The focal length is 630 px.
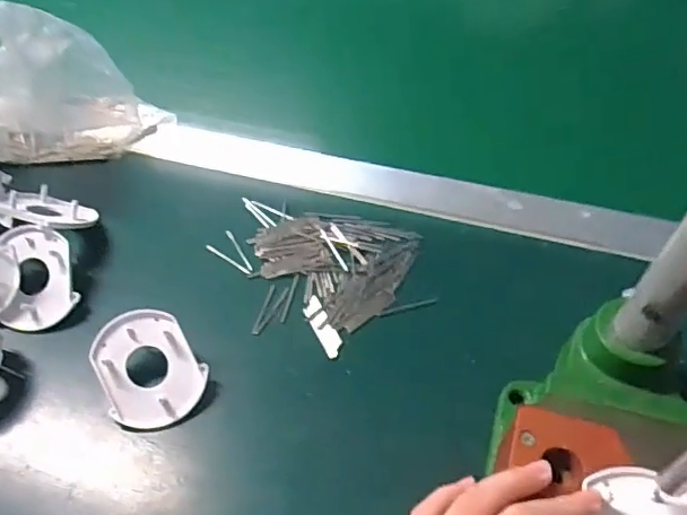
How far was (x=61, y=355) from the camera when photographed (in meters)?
0.40

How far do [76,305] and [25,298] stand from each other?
1.35 inches

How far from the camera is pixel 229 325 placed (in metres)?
0.41

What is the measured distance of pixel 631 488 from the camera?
284 mm

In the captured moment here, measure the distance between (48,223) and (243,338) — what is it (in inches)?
6.20

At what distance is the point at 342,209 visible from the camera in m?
0.48

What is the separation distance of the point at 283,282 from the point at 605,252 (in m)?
0.22

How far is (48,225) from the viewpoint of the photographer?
0.41 m

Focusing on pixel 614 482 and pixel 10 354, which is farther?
pixel 10 354

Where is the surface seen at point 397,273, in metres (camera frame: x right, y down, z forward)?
(0.035, 0.013, 0.442)

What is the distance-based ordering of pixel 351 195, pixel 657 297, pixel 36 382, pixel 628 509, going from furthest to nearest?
pixel 351 195, pixel 36 382, pixel 657 297, pixel 628 509

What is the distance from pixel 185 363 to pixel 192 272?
3.45 inches

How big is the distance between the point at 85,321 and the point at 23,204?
0.11m

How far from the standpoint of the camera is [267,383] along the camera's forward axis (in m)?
0.38

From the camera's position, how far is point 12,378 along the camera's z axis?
38.8 centimetres

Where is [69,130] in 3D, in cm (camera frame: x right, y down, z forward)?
(-22.4, -10.3, 50.8)

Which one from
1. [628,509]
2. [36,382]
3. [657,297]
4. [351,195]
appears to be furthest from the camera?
[351,195]

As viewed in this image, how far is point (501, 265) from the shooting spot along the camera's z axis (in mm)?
451

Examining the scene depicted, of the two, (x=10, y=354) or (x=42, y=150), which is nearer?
(x=10, y=354)

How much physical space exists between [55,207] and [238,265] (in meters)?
0.15

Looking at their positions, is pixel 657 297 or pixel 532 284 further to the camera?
pixel 532 284

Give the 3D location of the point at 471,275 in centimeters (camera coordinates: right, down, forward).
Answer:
(8.6, 1.4, 44.5)

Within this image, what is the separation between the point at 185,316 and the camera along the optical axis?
0.42 metres
